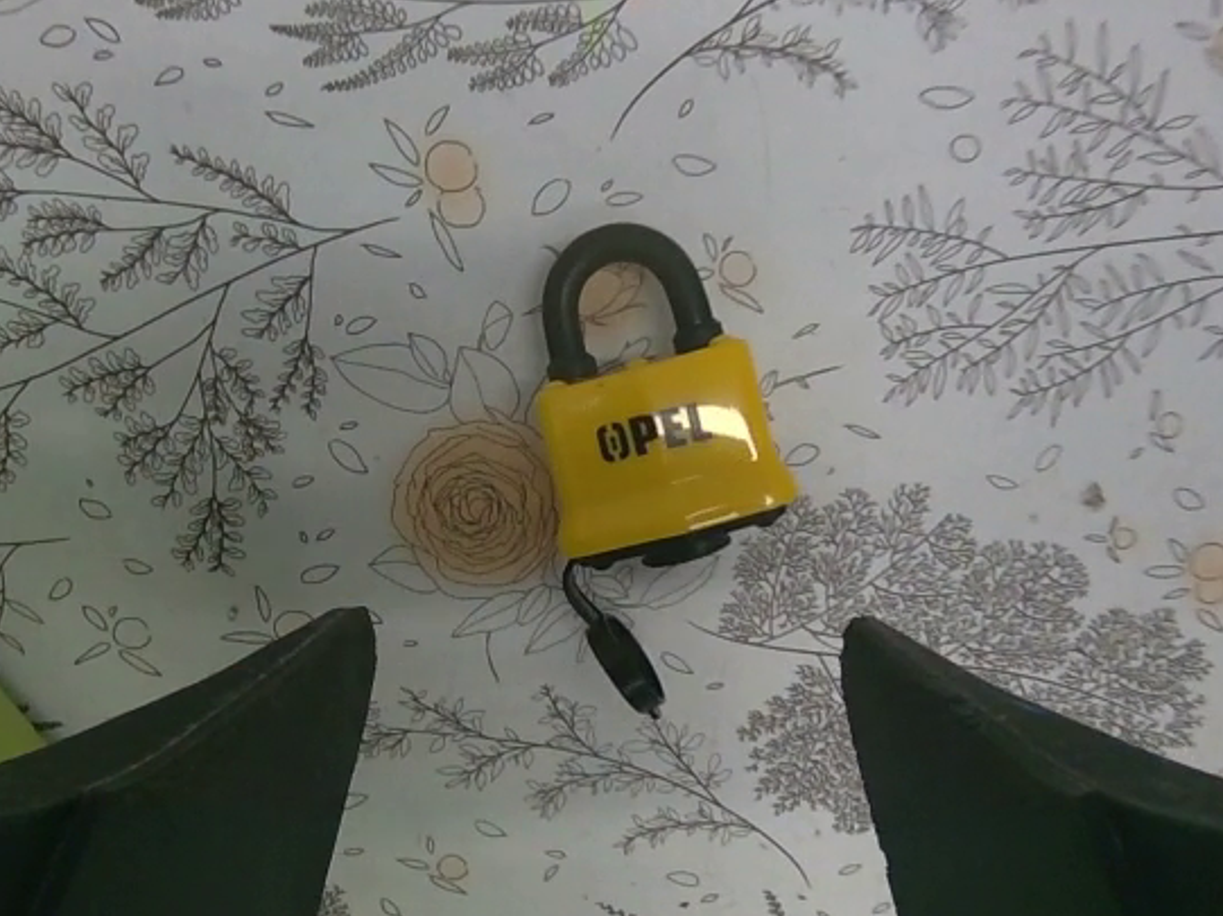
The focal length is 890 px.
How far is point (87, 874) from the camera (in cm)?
7.1
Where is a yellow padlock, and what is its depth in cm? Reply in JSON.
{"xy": [668, 464], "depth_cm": 17.2}
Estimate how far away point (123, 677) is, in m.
0.203
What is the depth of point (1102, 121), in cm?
19.0
